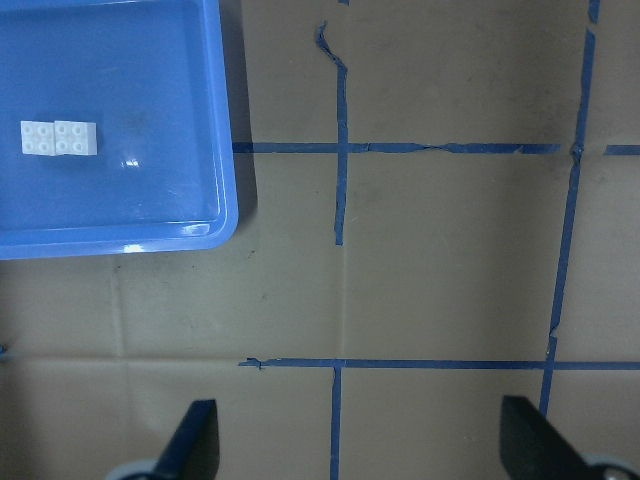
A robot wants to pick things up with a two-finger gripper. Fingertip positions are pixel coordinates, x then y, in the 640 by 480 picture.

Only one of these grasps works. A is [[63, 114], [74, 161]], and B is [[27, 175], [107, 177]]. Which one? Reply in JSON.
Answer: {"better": "A", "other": "misses"}

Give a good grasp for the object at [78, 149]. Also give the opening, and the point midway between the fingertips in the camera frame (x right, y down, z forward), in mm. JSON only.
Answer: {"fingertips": [[60, 110], [66, 165]], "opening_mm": 55, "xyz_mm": [-261, -103, 469]}

